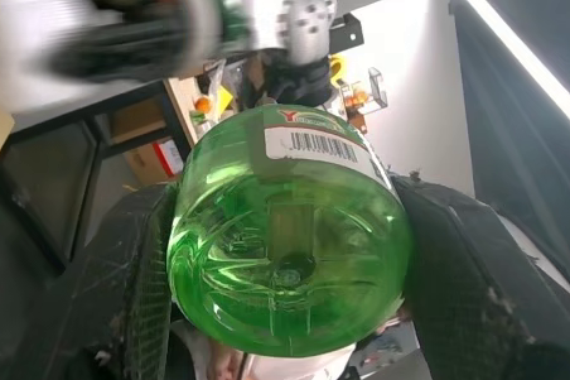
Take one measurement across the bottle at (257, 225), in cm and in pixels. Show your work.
True size ≈ 4.0 cm
Edge pixels: (175, 211), (409, 253)
Apparent size = √((409 − 175)² + (253 − 211)²) = 238 px
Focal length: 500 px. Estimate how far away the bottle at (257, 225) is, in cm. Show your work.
Depth = focal length × true size ÷ apparent size = 500 × 4.0 ÷ 238 = 8.4 cm
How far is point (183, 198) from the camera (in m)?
0.09
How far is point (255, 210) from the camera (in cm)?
8.2
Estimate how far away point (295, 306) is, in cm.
8.6
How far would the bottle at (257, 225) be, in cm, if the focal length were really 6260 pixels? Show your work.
Depth = focal length × true size ÷ apparent size = 6260 × 4.0 ÷ 238 = 105.2 cm
